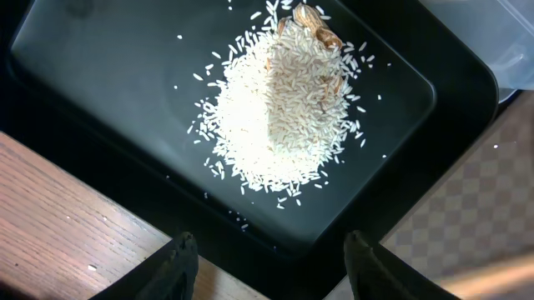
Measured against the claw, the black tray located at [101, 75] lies left.
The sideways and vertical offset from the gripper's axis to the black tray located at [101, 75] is 0.112 meters to the left and 0.038 meters up.
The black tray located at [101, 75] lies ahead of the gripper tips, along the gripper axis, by 0.112 meters.
